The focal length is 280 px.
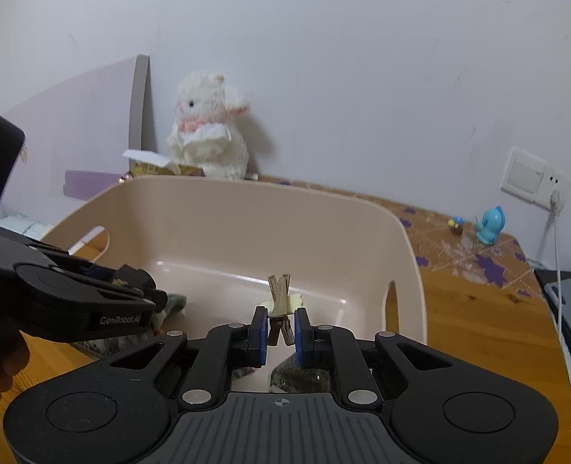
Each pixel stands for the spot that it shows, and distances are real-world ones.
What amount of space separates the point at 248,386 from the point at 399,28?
0.547m

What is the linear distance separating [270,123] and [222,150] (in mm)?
125

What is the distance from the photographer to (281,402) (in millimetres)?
54

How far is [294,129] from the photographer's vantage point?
0.521 m

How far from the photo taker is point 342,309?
0.284 m

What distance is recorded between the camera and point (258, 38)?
442 mm

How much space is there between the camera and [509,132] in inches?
14.51

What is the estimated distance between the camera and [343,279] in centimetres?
28.4

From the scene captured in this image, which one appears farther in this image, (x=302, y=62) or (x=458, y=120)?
(x=302, y=62)

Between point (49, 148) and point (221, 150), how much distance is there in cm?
73.1

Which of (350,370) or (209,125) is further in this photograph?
(209,125)

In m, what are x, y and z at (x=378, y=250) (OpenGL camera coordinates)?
(0.083, -0.016, -0.242)

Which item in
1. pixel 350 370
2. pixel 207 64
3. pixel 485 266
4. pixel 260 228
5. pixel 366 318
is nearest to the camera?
pixel 350 370

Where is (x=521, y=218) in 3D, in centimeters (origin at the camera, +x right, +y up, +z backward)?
(48.6, 3.8, -42.8)

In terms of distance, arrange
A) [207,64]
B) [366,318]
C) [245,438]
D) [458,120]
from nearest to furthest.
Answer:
[245,438], [366,318], [458,120], [207,64]

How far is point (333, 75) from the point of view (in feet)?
1.452

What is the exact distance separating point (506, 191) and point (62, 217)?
1.262m

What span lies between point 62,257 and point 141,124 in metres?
0.529

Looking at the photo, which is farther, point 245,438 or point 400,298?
point 400,298

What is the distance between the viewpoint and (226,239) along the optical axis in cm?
30.1

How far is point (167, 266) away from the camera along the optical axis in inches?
12.90

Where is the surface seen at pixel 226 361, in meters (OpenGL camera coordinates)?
(-0.017, -0.036, -0.072)

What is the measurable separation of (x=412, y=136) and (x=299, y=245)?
1.084 ft
